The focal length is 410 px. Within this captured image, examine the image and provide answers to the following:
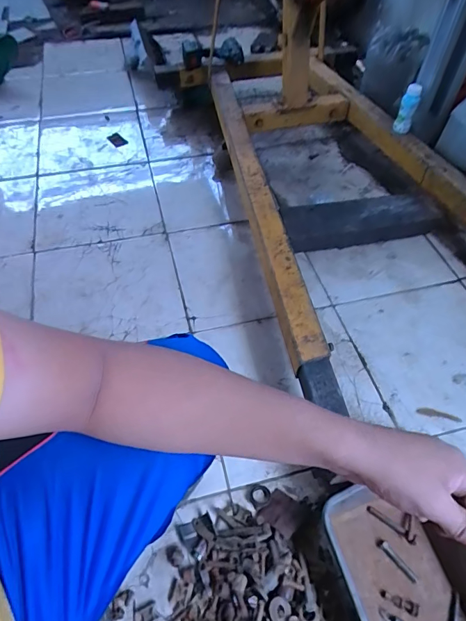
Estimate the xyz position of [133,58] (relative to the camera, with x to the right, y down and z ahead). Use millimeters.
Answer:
(-434, -1097, 1764)

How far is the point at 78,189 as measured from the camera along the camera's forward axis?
1403 millimetres

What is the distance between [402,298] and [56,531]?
101.7 cm

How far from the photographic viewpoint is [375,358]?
3.379 feet

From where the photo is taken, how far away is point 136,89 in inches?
65.69

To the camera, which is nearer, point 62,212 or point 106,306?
point 106,306

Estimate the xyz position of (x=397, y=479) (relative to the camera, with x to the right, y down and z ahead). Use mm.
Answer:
(131, 135, 326)

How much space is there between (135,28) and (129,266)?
4.405 feet

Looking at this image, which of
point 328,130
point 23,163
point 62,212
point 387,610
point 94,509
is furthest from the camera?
point 328,130

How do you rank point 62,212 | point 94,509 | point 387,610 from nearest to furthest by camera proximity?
point 94,509 < point 387,610 < point 62,212

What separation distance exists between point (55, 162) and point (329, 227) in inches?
37.91

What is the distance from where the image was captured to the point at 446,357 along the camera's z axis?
1.027 m

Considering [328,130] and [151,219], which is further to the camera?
[328,130]

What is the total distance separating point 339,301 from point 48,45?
1.762 meters

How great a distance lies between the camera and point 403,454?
335 mm

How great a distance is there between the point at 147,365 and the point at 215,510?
546 mm

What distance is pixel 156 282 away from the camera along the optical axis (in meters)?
1.164

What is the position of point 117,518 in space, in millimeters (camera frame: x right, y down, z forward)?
(-120, 216, 421)

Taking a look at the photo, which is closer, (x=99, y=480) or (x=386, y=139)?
(x=99, y=480)

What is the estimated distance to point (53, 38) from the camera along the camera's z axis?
1.833 meters

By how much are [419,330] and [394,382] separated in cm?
18.1

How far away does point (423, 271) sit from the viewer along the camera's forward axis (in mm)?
1203

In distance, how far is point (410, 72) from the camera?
1.492 metres
